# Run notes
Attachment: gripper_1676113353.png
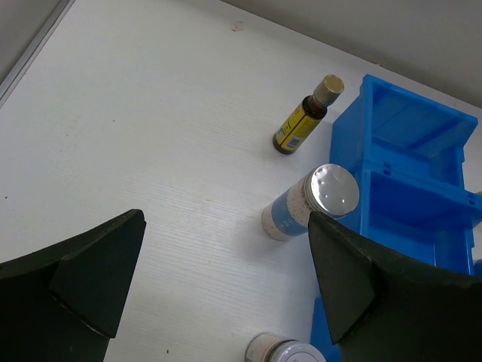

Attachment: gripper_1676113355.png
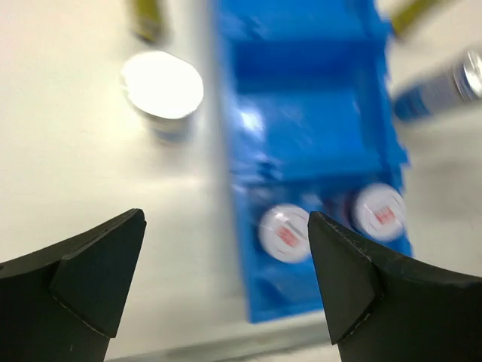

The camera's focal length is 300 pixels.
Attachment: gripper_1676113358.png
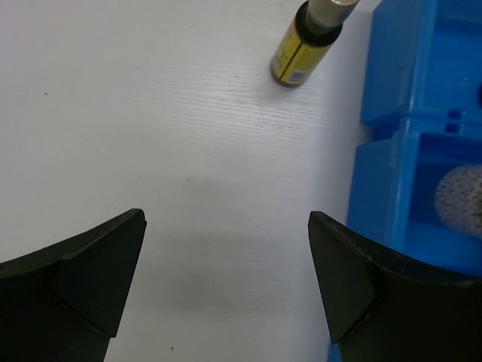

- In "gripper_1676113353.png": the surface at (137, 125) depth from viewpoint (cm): 43.9
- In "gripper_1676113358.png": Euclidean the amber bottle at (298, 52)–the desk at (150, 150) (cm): 18.2
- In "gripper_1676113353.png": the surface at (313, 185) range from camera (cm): 30.2
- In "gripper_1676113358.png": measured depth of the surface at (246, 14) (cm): 31.9
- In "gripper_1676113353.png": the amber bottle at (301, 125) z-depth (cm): 41.1
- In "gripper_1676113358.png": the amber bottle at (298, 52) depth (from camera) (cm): 23.9
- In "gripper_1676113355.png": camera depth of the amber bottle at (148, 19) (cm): 35.1
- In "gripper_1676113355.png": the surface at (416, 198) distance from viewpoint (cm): 45.0
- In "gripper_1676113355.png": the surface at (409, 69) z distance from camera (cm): 45.6
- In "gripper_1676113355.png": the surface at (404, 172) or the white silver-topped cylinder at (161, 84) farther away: surface at (404, 172)
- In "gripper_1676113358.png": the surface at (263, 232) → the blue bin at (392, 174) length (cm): 14.7
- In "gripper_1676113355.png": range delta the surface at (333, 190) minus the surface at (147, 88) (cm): 13.7
